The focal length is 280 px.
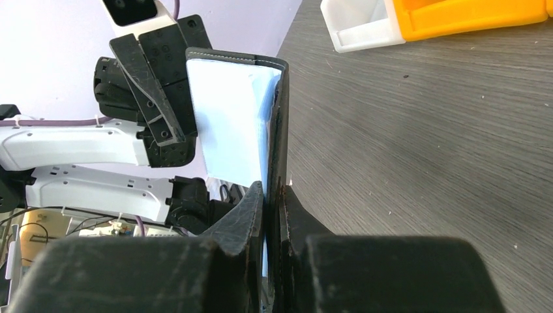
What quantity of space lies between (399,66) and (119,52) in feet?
0.96

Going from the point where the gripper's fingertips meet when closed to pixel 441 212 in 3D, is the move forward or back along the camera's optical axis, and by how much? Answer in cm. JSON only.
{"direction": "forward", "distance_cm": 8.7}

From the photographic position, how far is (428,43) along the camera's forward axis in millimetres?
302

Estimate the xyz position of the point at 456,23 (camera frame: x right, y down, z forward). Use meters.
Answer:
(0.153, -0.115, 0.240)

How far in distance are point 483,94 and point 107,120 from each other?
42.4 cm

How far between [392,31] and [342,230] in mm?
226

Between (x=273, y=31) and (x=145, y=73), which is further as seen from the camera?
(x=273, y=31)

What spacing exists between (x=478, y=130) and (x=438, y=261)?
0.819 feet

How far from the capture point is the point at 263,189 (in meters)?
0.12

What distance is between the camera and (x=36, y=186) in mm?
387

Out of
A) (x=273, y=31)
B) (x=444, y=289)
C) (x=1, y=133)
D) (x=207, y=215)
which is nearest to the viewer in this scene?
(x=444, y=289)

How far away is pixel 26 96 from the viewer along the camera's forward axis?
61.6 centimetres

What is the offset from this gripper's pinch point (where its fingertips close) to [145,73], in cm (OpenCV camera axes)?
(-10.7, -8.7, 8.4)

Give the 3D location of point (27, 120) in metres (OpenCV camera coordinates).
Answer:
(-0.325, -0.047, 0.362)

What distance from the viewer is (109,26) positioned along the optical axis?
2.009 ft

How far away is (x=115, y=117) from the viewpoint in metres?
0.35

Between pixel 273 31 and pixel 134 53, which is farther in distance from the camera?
pixel 273 31

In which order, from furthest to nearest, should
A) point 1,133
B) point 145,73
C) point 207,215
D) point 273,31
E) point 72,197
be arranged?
point 273,31 → point 207,215 → point 72,197 → point 1,133 → point 145,73

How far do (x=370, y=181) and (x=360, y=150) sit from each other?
45 mm

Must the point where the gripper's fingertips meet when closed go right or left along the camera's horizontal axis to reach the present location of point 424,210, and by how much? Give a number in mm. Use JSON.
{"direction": "right", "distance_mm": 134}

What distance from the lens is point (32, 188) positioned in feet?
1.26

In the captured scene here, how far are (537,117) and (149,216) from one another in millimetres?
494

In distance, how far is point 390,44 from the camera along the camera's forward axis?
311 mm

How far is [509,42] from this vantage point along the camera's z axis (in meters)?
0.23

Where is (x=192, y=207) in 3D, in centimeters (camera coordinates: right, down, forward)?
(-14.6, 8.6, 48.1)

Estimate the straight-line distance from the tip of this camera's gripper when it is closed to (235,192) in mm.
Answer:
468

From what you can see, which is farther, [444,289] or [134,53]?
[134,53]
